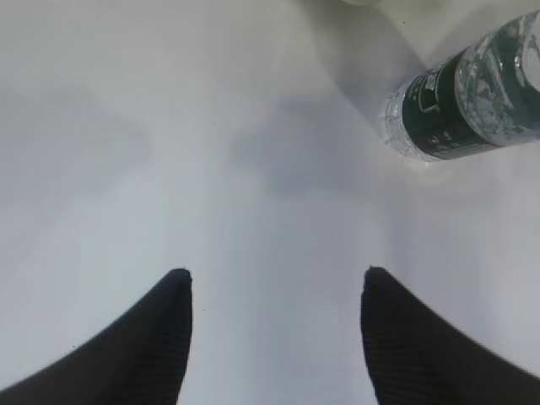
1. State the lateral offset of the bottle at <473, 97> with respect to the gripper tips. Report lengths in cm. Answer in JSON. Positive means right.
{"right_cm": 9.0}
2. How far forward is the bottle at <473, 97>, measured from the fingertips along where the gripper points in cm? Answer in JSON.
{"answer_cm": 9.3}
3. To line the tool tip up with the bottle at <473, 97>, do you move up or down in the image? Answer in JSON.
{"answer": "up"}
